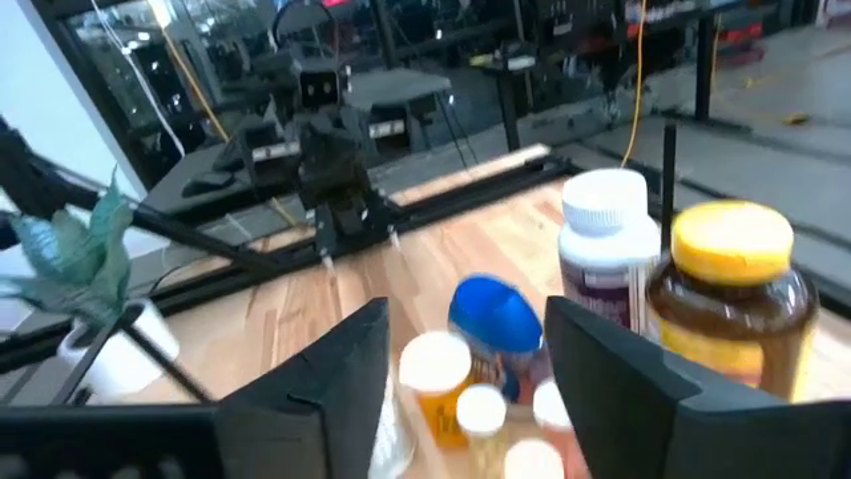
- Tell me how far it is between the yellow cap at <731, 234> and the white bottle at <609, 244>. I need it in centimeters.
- around 7.6 centimeters
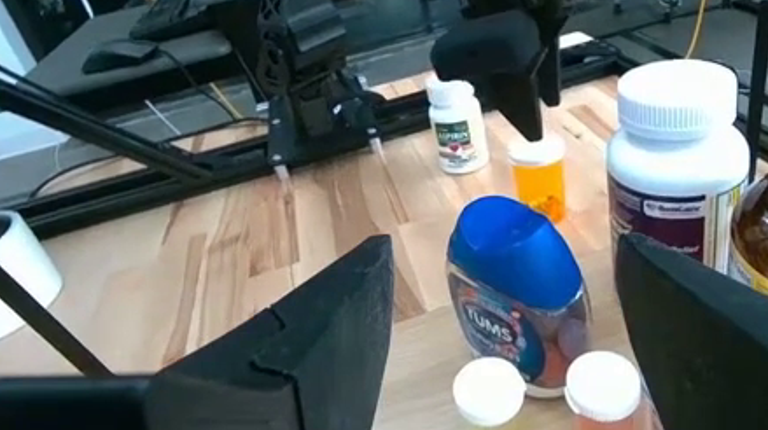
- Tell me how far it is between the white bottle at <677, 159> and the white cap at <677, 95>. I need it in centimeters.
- around 2.8 centimeters
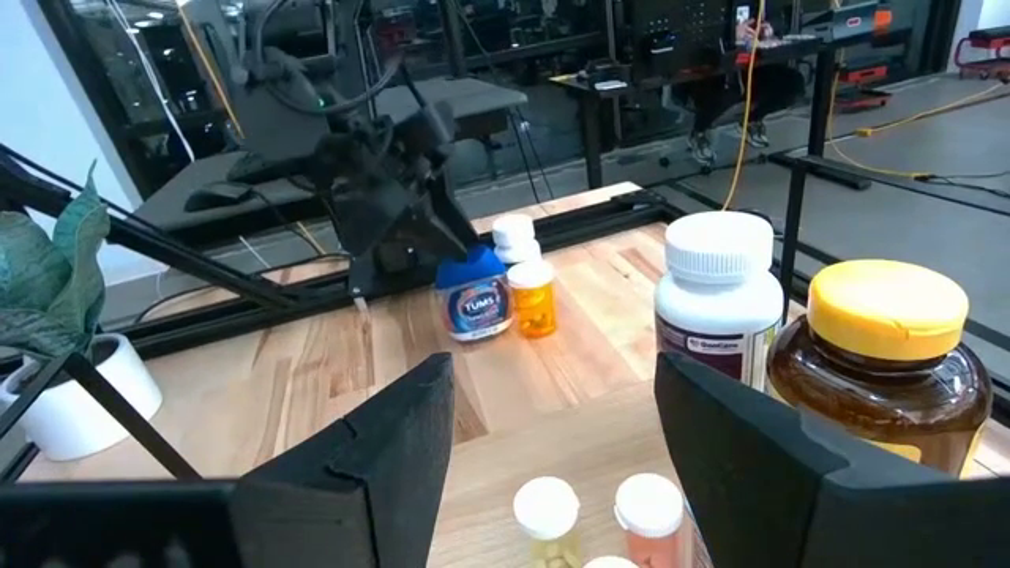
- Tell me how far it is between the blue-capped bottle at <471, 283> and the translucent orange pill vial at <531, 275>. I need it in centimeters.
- around 5.7 centimeters
